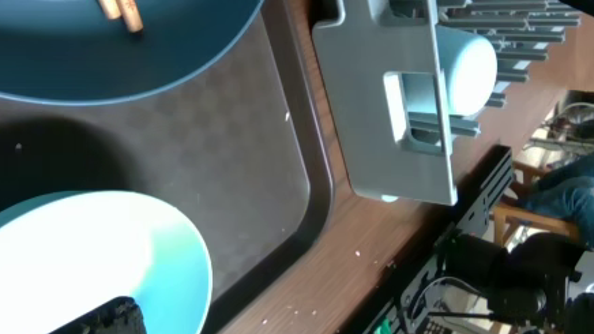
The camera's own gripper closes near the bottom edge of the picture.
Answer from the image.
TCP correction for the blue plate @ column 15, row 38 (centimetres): left: 14.2, then up: 3.7
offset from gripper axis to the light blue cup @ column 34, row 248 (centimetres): left: 15.2, then down: 5.8
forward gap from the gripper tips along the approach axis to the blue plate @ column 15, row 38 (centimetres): 11.9
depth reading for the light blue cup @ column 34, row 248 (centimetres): 21.1
